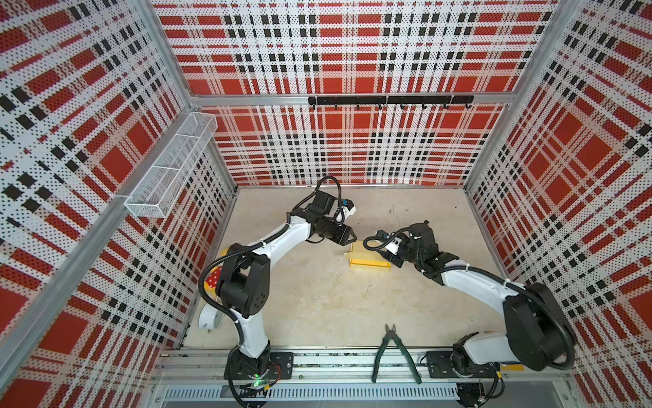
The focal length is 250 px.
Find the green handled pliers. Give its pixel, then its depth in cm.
(390, 334), 80.3 cm
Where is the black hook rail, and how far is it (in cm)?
(313, 102), 90.1 cm
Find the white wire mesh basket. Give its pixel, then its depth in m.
(174, 164), 0.781 m
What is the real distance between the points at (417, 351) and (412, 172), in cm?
78.8
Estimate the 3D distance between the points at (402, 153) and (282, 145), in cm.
54.6
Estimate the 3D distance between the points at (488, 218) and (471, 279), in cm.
69.8
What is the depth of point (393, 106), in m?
0.961
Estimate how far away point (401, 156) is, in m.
1.162
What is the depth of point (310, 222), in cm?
64.9
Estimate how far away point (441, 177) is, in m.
1.239
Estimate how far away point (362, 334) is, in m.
0.806
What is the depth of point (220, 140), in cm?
106.5
